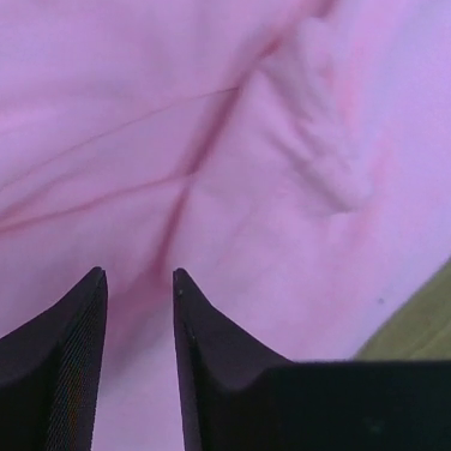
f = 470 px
Question: how far left-right is the pink cloth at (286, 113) relative to the hand
Round it. Write numbers in words.
Answer: Five centimetres to the right

Question: Along the approach axis only, how far from the fingertips to the pink cloth? Round it. Write numbers in words.
Answer: Six centimetres

